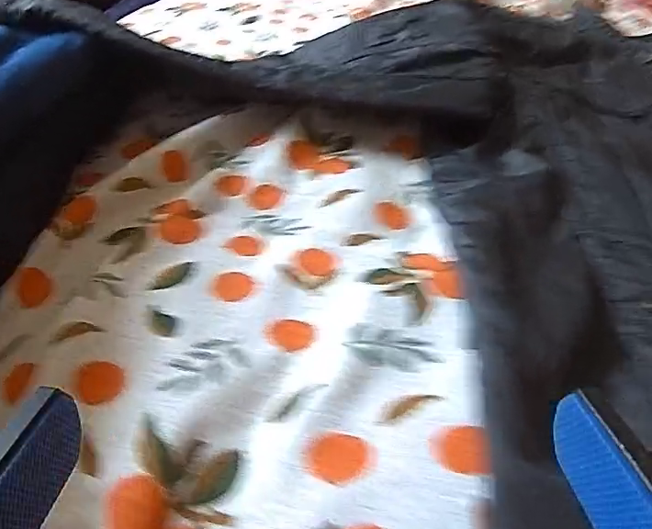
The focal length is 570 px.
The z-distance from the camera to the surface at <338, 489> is 161 mm.
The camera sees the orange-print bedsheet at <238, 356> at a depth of 207 mm.
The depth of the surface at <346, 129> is 366 mm.
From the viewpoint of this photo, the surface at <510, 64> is 408 mm away.
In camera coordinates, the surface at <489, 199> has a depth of 282 mm.
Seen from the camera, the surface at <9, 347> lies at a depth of 211 mm.
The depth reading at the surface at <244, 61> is 473 mm.
